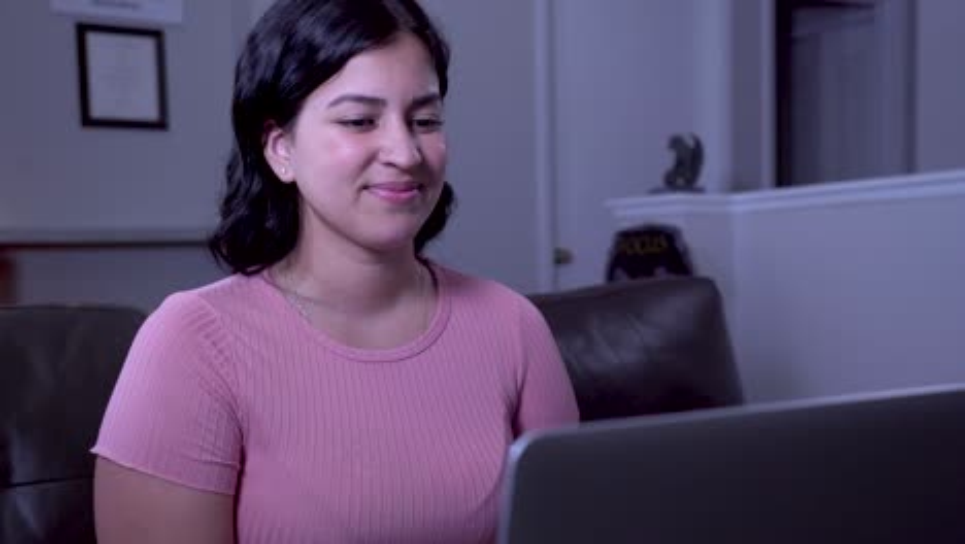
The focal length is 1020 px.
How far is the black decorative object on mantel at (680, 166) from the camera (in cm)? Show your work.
Opposite edges: (676, 133), (676, 191)
Actual size ≈ 20.1 cm
Apparent size = 191 − 133 = 58 px
Distance = focal length × actual size / apparent size = 1020 × 20.1 / 58 = 353.5 cm
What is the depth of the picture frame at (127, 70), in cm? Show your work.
Opposite edges: (123, 27), (123, 128)
Actual size ≈ 30.8 cm
Apparent size = 128 − 27 = 101 px
Distance = focal length × actual size / apparent size = 1020 × 30.8 / 101 = 311.0 cm
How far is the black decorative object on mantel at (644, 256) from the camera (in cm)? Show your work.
Opposite edges: (605, 269), (692, 263)
Actual size ≈ 27.4 cm
Apparent size = √((692 − 605)² + (269 − 263)²) = 87 px
Distance = focal length × actual size / apparent size = 1020 × 27.4 / 87 = 321.2 cm
